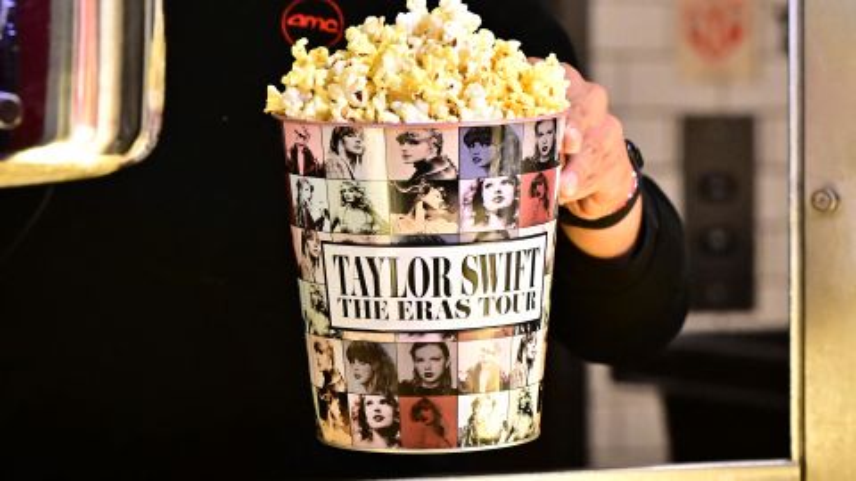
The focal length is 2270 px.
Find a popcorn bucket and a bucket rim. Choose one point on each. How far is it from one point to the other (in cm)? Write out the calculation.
Popcorn bucket: at (425, 278), depth ≈ 144.8 cm
Bucket rim: at (421, 125), depth ≈ 141.1 cm
Gap across the image ≈ 9.6 cm
Depth gap = 144.8 - 141.1 = 3.7 cm
Distance = √(gap across the image² + depth gap²) = √(9.6² + 3.7²) = 10.3 cm
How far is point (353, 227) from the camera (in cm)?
144.1
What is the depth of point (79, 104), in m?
1.153
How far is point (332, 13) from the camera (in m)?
1.639
